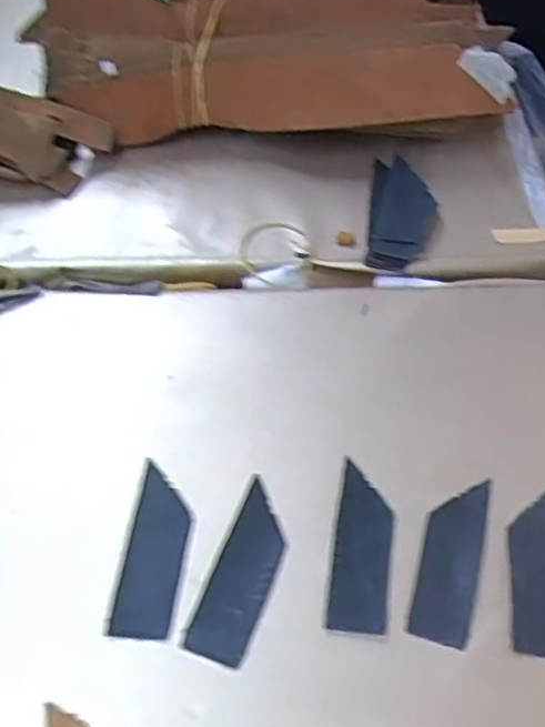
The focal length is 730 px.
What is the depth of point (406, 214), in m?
0.39
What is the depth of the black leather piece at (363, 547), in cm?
27.8
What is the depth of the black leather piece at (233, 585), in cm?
27.2
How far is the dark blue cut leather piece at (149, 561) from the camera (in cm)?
27.5
